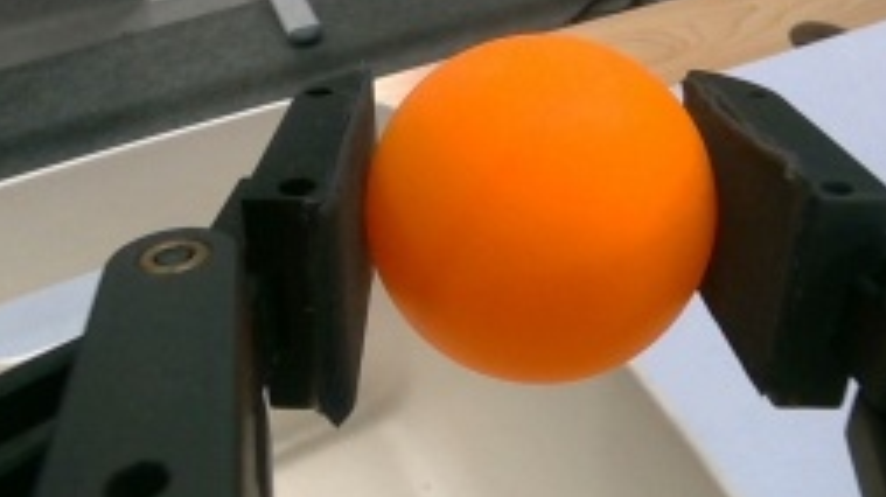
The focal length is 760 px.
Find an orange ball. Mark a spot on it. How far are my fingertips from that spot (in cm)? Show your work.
Where the fingertips would meet: pixel (512, 167), depth ~ 10.8 cm
Orange ball: pixel (537, 190), depth ~ 8.5 cm
Ahead = object depth - fingertip depth = 8.5 - 10.8 = -2.3 cm
Right of the fingertips ~ 0.2 cm
Down from the fingertips ~ 0.4 cm
Distance = sqrt(ahead**2 + right**2 + down**2) = sqrt((-2.3)**2 + 0.2**2 + 0.4**2) = 2.3 cm
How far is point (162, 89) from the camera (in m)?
1.494
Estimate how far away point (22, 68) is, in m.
1.519
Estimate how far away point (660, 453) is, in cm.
15.2
